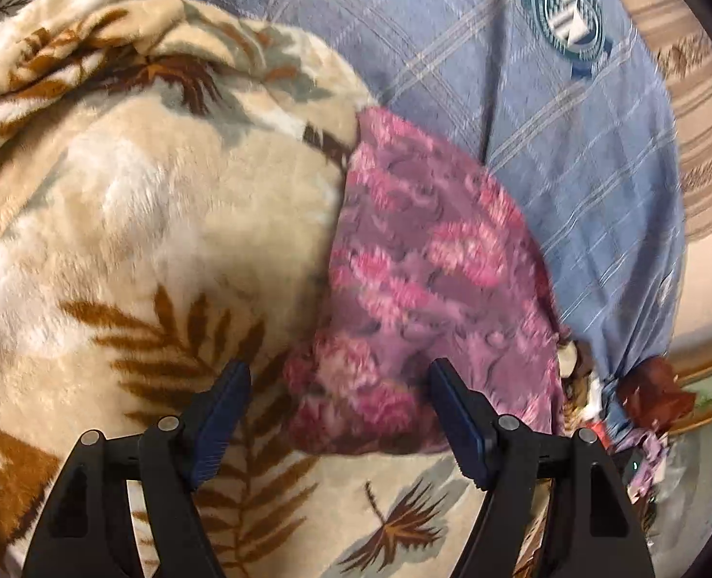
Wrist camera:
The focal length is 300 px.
| the cream leaf-patterned blanket @ (159, 219) to the spot at (143, 255) dist (centimetres) | 1.7 |
| range to the blue checked fabric @ (571, 136) (centimetres) | 25.2 |
| distance camera to the cream leaf-patterned blanket @ (159, 219) (centimetres) | 10.5 |
| nearer the camera, the spot at (143, 255) or the spot at (423, 45) | spot at (143, 255) |
| closer to viewer the spot at (235, 468) vs the spot at (264, 98) | spot at (235, 468) |
| depth of the spot at (590, 264) (centimetres) | 36.7 |
